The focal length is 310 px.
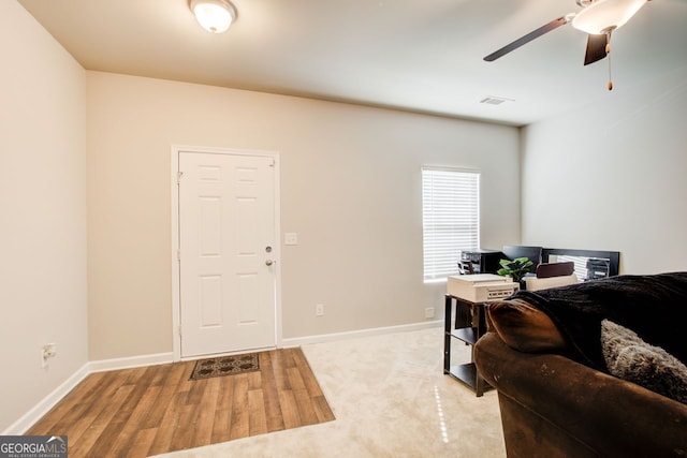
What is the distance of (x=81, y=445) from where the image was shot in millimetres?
1794

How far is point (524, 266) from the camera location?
2684 mm

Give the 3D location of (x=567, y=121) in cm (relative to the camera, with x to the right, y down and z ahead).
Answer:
(275, -132, 378)

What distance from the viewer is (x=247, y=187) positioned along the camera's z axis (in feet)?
10.4

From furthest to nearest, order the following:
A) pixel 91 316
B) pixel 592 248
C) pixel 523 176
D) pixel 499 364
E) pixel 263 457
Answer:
pixel 523 176, pixel 592 248, pixel 91 316, pixel 263 457, pixel 499 364

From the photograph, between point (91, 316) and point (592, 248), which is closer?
point (91, 316)

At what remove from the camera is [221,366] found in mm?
2855

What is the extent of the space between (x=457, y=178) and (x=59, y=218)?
414 centimetres

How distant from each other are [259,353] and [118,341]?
126 centimetres

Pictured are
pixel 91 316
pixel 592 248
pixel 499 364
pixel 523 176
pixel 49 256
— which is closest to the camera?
pixel 499 364

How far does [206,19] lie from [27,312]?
223 centimetres

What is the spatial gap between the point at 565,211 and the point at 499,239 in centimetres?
83

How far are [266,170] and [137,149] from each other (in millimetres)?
1176

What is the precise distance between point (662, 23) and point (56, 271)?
4704 millimetres

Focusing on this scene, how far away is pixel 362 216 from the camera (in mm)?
3615

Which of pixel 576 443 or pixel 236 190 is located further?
pixel 236 190

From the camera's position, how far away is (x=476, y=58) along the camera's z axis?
2600 mm

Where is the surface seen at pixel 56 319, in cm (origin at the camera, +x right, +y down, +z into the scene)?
(-215, 67, 230)

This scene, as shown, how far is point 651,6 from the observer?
1.96 m

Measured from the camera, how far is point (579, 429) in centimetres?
96

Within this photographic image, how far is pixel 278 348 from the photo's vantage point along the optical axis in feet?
10.7

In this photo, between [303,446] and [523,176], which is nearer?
[303,446]

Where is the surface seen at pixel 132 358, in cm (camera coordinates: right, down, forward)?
(-194, 120, 284)
